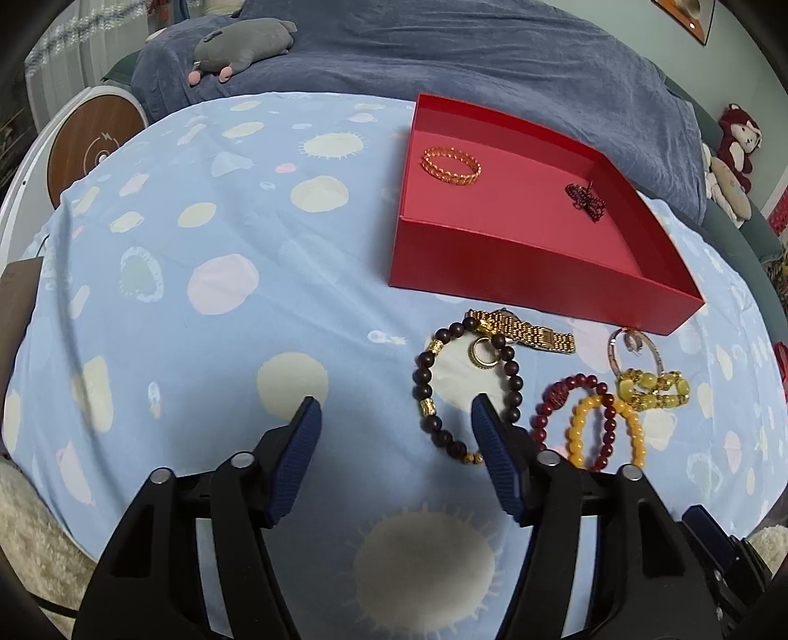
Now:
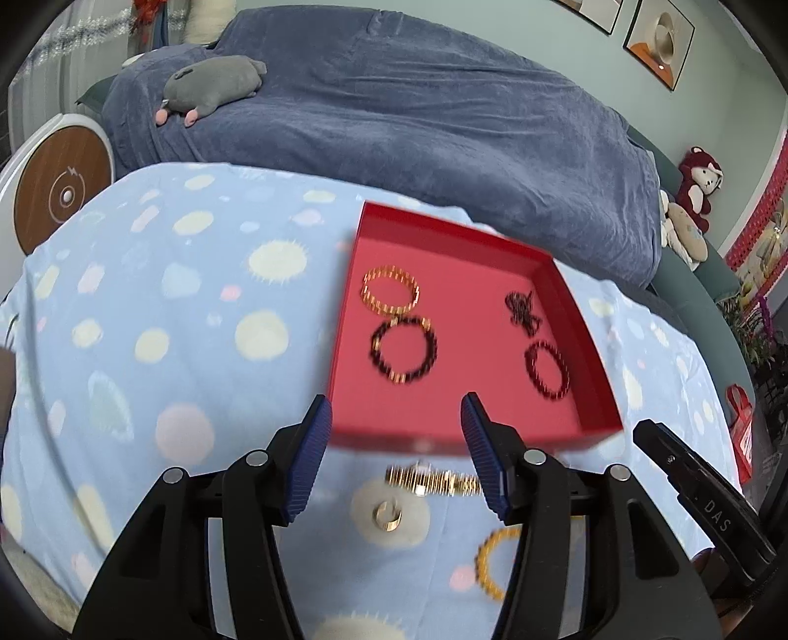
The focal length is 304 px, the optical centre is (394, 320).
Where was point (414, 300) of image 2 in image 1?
[477, 172]
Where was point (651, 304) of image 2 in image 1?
[703, 234]
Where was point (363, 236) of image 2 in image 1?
[419, 129]
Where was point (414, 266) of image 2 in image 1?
[474, 152]
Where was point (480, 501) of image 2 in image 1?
[573, 362]
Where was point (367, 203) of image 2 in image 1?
[422, 96]
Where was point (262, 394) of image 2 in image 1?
[320, 238]
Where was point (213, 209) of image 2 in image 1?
[262, 120]
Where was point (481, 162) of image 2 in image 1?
[524, 100]
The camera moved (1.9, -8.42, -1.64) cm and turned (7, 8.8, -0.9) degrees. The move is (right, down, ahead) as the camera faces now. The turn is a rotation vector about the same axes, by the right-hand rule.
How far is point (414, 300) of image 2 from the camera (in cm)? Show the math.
In image 1: (477, 172)
Lens distortion: too large to triangulate
Depth ~ 28.8 cm
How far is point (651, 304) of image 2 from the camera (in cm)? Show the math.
In image 1: (703, 234)
Lens distortion: too large to triangulate
Depth ~ 48.9 cm
